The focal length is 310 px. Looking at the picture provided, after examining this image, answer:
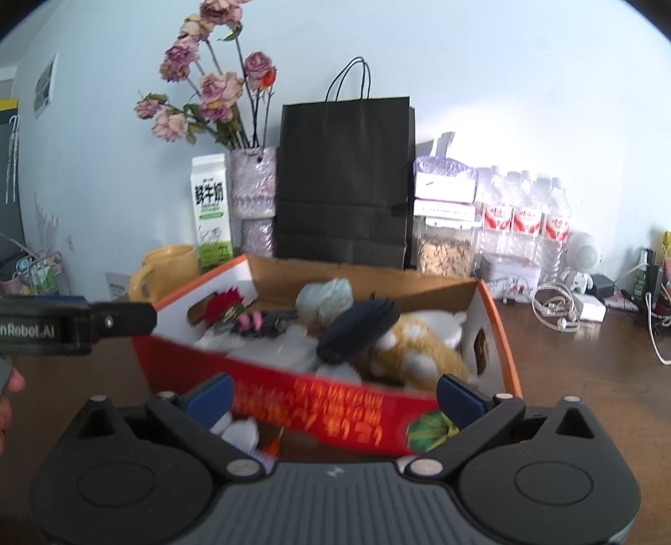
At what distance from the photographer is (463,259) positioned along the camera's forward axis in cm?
50.2

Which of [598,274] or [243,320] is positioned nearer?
[243,320]

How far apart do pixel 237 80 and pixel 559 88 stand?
2.073 ft

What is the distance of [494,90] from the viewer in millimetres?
451

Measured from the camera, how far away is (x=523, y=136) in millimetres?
469

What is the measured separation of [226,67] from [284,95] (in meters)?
0.21

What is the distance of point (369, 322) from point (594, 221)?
0.61 metres

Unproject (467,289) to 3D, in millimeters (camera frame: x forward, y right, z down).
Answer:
(367, 164, -15)

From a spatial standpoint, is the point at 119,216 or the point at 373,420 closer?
the point at 373,420

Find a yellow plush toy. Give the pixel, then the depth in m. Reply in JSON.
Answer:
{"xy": [415, 348], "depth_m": 0.261}

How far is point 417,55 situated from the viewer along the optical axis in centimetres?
47.1

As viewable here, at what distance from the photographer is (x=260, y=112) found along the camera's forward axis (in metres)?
0.61

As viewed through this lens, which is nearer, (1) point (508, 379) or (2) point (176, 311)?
(1) point (508, 379)

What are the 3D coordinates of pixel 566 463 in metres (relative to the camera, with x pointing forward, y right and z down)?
(0.047, 0.050, 0.035)

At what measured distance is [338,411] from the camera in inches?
7.96

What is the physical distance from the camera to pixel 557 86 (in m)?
0.39

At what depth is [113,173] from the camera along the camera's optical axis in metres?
0.88

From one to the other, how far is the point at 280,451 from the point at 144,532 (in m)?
0.20
